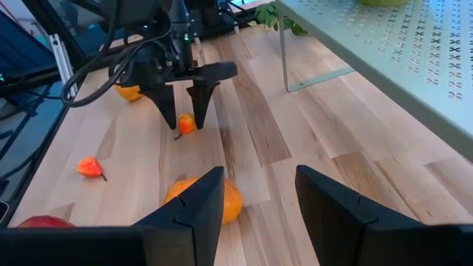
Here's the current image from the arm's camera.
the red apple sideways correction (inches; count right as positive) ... -9.1
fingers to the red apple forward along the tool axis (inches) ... 4.4
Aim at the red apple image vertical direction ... down
